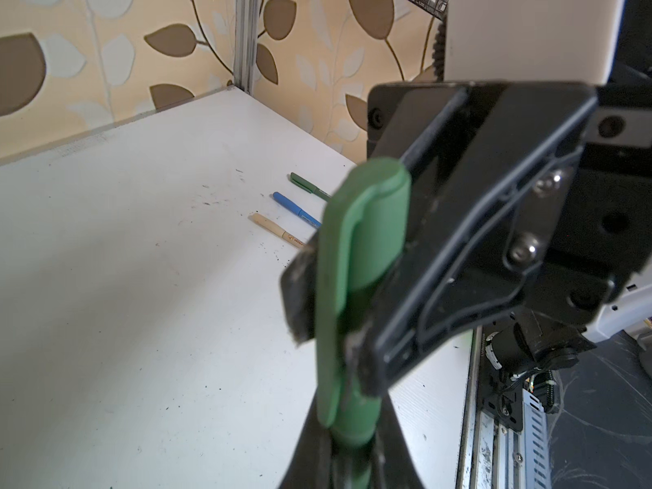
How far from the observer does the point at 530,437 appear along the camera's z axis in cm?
36.3

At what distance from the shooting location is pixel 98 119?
20.12 inches

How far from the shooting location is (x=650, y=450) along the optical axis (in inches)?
15.80

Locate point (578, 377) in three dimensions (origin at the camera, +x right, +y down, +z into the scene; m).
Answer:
(0.456, 0.224, 0.449)

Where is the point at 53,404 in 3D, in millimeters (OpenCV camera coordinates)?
(-250, 139, 279)

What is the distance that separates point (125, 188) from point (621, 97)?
53.2 centimetres

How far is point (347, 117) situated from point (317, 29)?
0.180 metres

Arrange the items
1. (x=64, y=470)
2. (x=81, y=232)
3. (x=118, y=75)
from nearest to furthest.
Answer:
(x=64, y=470) → (x=81, y=232) → (x=118, y=75)

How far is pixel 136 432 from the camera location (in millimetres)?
279

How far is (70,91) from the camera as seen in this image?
0.458 metres

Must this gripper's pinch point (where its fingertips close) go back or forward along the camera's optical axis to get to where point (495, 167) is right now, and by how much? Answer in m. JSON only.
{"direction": "back", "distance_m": 0.038}

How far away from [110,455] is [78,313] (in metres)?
0.145

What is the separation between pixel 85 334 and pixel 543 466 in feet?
1.924

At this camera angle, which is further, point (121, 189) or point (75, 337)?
point (121, 189)

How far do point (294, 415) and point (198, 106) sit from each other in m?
0.592

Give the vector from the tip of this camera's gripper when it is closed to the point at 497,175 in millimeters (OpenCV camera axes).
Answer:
(28, -64, -40)

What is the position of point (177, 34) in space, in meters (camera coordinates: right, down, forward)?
(-0.279, -0.373, 0.548)

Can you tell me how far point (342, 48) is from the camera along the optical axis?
0.596 meters

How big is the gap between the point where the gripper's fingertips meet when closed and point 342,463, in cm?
3.3

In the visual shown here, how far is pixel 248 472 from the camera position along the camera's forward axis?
280mm

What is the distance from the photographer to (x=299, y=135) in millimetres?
653

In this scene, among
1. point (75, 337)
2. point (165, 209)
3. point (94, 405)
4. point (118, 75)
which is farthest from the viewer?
point (118, 75)

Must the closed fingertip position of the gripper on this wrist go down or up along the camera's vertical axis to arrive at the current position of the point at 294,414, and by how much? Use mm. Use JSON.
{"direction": "down", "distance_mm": 131}

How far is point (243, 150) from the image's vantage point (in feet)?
1.857

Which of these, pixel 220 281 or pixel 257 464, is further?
pixel 220 281

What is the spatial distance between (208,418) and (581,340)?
44.2 centimetres
